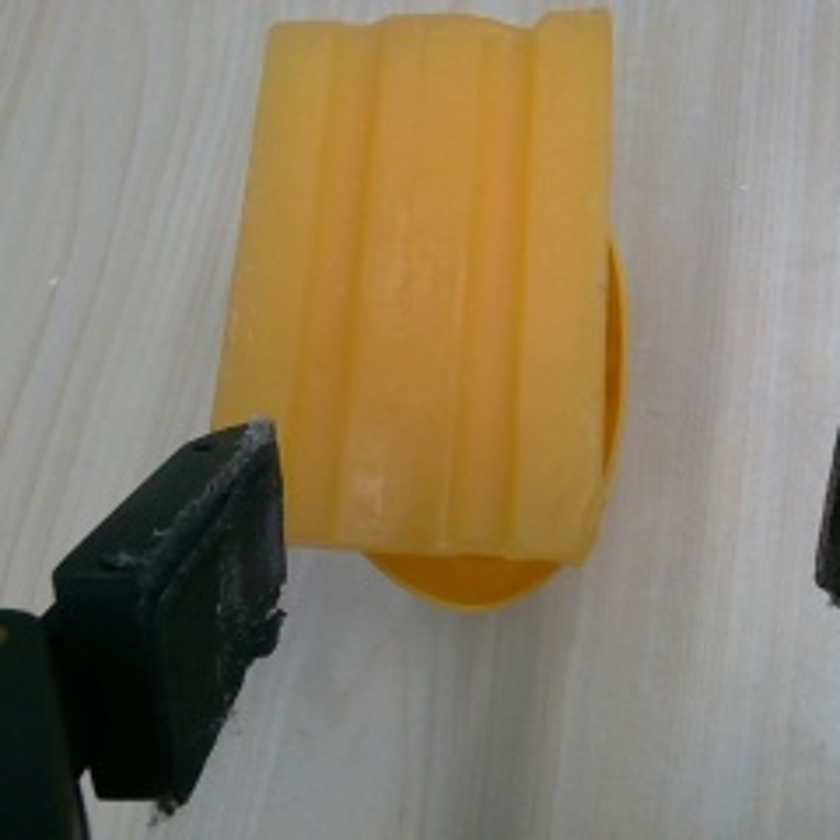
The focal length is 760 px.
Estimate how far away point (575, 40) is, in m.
0.15
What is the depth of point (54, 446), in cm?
23.6
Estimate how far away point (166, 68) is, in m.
0.26
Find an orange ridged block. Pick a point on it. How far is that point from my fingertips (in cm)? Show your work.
Where the fingertips would meet: pixel (551, 470), depth ~ 11.4 cm
Orange ridged block: pixel (418, 337), depth ~ 13.6 cm
Ahead = object depth - fingertip depth = 13.6 - 11.4 = 2.2 cm
Right of the fingertips ~ -2.2 cm
Down from the fingertips ~ -2.2 cm
Straight-line distance = sqrt(ahead**2 + right**2 + down**2) = sqrt(2.2**2 + (-2.2)**2 + (-2.2)**2) = 3.8 cm
